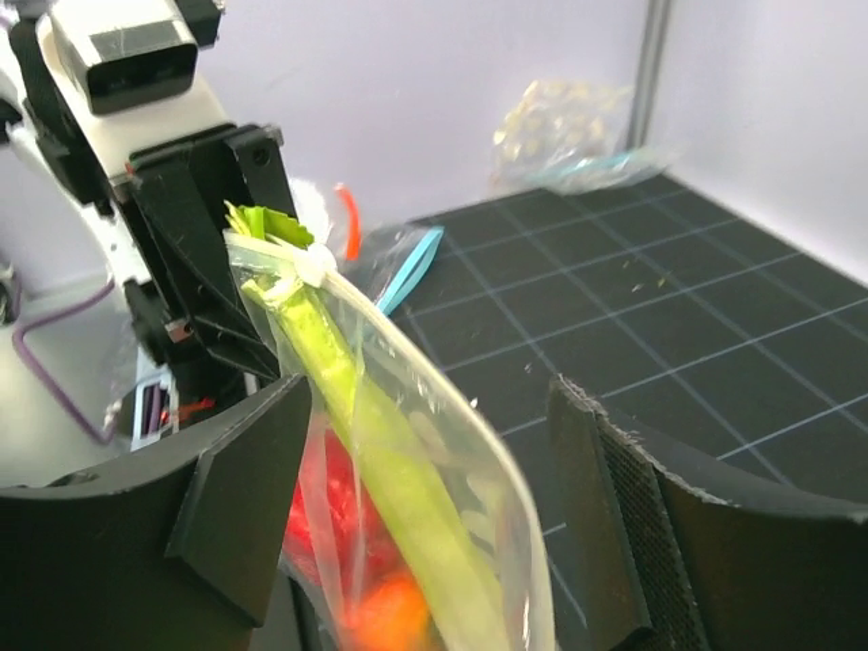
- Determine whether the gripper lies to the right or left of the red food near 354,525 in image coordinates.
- Right
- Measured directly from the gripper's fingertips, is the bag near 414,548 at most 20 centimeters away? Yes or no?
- Yes
